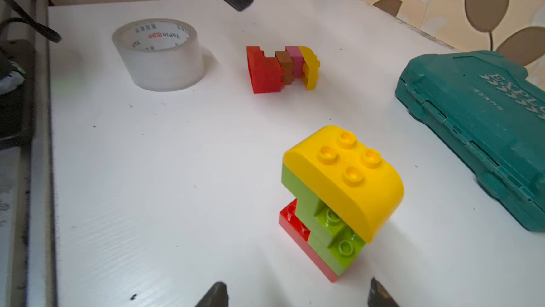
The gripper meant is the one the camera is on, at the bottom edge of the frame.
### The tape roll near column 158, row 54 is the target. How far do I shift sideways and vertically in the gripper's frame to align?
Move the gripper 17.3 cm left and 9.8 cm up.

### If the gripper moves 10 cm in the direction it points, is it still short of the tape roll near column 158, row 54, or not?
Yep.

